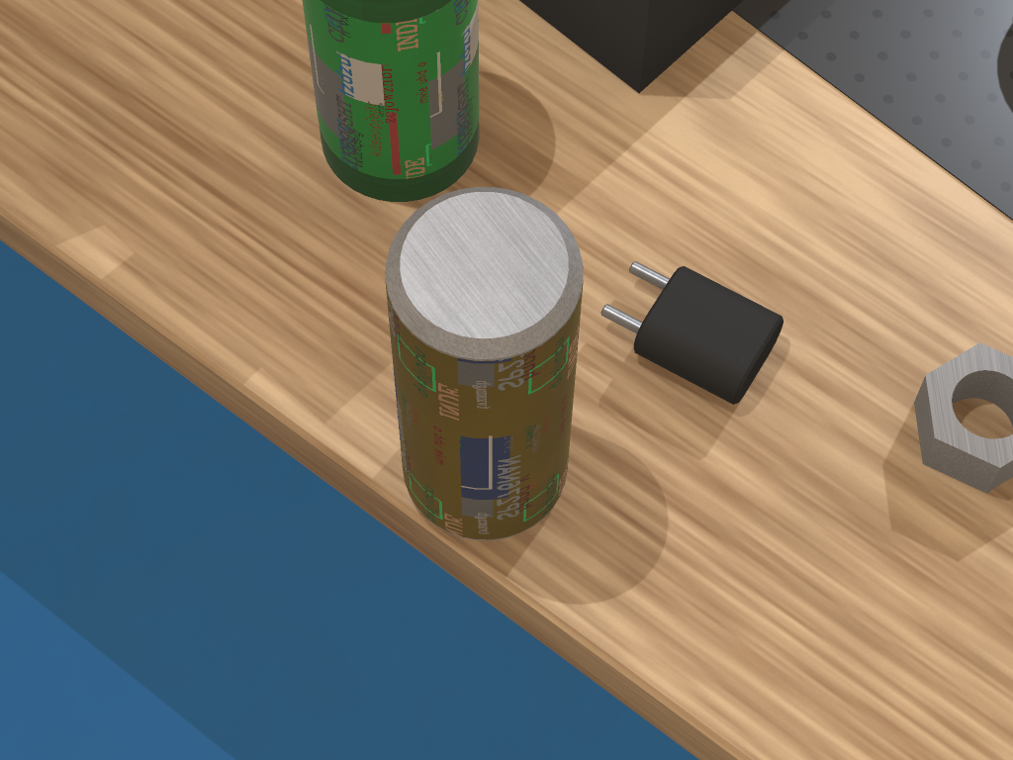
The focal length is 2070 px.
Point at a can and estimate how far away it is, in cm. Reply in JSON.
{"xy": [484, 358], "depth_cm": 54.3}
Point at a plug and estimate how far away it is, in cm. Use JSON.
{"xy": [702, 332], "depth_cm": 67.2}
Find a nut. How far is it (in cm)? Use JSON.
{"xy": [949, 434], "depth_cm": 65.5}
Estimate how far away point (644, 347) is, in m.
0.677
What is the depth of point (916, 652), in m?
0.645
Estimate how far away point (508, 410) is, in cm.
57.2
